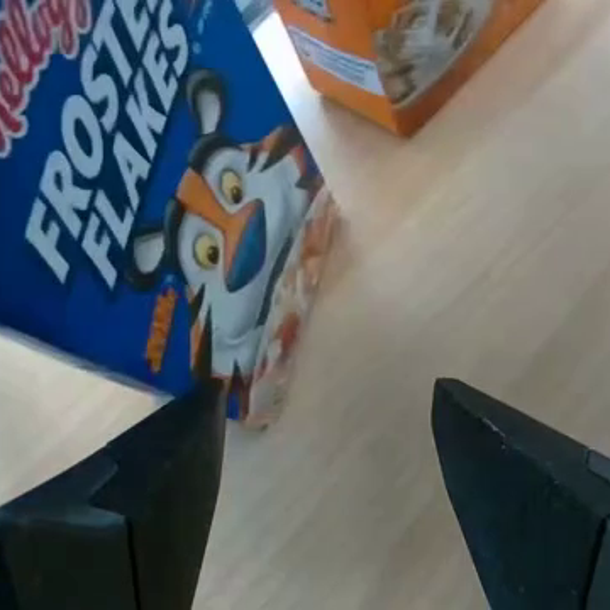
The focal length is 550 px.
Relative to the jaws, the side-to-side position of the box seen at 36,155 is 4.4 cm to the left.
